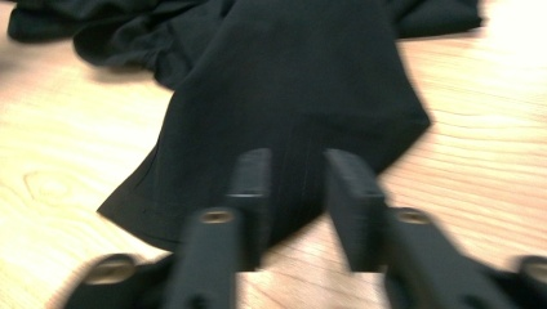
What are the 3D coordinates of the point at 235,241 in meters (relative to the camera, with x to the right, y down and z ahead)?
(-0.008, 0.019, 0.062)

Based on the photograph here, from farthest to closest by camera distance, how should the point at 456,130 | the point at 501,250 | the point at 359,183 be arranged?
the point at 456,130, the point at 501,250, the point at 359,183

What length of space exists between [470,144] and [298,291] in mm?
125

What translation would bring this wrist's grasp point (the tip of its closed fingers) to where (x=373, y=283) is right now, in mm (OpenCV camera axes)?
(35, 50, 9)

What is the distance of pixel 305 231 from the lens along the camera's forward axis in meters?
0.136

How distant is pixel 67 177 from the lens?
193 millimetres

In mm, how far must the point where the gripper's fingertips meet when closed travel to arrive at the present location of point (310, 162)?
50

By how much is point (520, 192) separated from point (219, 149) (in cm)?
16.0

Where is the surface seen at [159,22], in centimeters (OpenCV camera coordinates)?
(-11.1, -12.9, 27.3)

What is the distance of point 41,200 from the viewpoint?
18.5cm

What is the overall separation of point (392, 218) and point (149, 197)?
0.145 meters

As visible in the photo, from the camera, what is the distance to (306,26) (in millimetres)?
190

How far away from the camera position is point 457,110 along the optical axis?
17.3 centimetres

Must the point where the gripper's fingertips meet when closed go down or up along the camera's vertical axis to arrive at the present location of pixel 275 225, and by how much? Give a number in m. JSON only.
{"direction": "down", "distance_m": 0.028}

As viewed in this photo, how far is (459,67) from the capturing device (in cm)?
19.4

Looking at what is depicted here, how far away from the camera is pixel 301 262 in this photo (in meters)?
0.136

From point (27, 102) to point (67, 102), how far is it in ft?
0.149

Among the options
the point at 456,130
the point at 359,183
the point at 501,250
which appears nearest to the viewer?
the point at 359,183

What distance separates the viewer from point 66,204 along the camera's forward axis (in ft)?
0.590

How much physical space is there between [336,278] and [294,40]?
147mm

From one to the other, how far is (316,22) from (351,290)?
16.5 centimetres

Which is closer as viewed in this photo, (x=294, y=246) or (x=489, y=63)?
(x=294, y=246)

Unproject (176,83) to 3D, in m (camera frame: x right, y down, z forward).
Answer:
(-0.079, -0.058, 0.228)

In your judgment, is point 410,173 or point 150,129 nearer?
point 410,173

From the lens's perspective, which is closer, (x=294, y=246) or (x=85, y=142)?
(x=294, y=246)

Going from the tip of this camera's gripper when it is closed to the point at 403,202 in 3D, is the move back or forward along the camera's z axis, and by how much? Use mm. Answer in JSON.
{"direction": "forward", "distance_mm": 33}

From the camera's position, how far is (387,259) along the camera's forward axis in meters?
0.070
